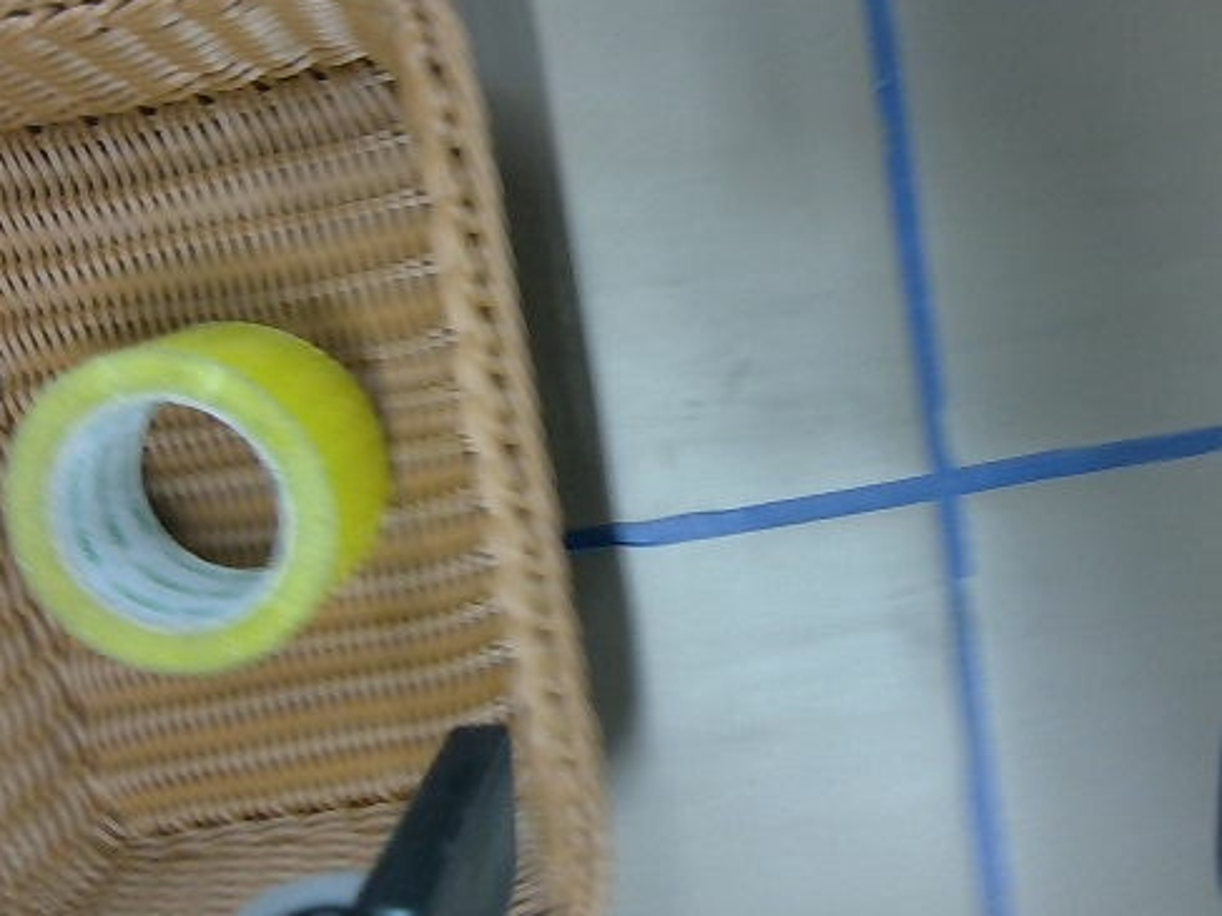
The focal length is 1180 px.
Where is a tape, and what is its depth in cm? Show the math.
Pixel: (104, 570)
Endpoints: (151, 342), (250, 661)
Apparent span = √((250 - 151)² + (661 - 342)²) = 334 px
Actual span ≈ 10.5 cm
Depth = focal length · actual span / apparent span = 1180 · 10.5 / 334 = 37.1 cm
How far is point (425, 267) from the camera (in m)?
0.404
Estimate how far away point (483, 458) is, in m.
0.347
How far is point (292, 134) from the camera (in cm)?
39.3
